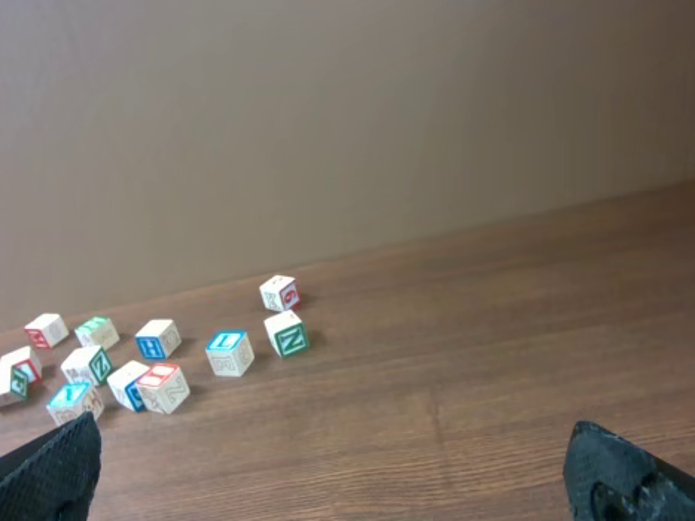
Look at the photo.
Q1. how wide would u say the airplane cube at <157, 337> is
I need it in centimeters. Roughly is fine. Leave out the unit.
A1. 4

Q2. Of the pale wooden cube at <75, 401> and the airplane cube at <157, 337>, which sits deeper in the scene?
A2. airplane cube

